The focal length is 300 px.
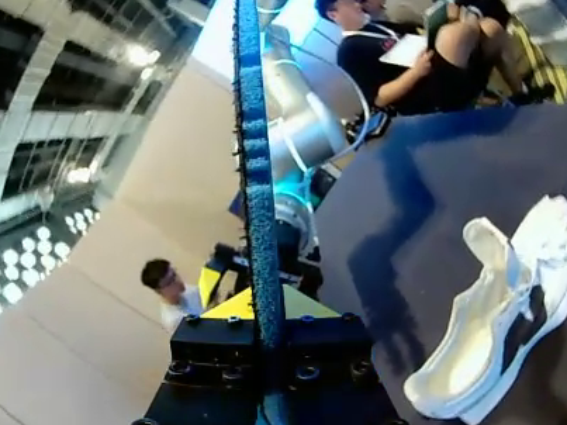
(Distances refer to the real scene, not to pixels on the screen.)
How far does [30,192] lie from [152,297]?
4.907 metres

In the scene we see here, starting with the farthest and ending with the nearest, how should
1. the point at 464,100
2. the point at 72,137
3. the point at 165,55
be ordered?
the point at 165,55 → the point at 72,137 → the point at 464,100

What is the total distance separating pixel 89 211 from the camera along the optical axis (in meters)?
5.996

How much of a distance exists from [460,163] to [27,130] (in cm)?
605.8

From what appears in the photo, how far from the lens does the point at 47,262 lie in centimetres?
462.7

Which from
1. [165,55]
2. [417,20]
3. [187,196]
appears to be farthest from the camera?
[165,55]

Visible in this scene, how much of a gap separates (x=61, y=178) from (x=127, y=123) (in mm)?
2105

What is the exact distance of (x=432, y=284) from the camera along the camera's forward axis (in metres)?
0.445

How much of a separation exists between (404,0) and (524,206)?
2.456 metres

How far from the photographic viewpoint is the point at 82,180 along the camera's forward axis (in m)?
6.075

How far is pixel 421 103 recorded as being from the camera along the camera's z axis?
1180 millimetres

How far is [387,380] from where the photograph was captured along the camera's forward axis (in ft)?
1.310

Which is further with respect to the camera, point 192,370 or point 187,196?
point 187,196

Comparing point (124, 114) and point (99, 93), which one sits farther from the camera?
point (124, 114)

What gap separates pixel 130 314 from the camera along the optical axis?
217.8cm

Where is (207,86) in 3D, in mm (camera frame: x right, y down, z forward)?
(-606, -992, 2161)

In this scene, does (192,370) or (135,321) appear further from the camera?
(135,321)

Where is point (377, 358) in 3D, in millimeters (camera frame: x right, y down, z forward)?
(161, 254, 452)

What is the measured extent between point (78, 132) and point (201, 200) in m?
4.678

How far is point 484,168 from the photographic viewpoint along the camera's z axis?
45.7 cm

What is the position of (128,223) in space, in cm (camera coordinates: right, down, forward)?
(-146.9, 13.7, 257.5)

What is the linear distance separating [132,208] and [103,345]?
1.393 metres

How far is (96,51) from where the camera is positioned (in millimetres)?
4211
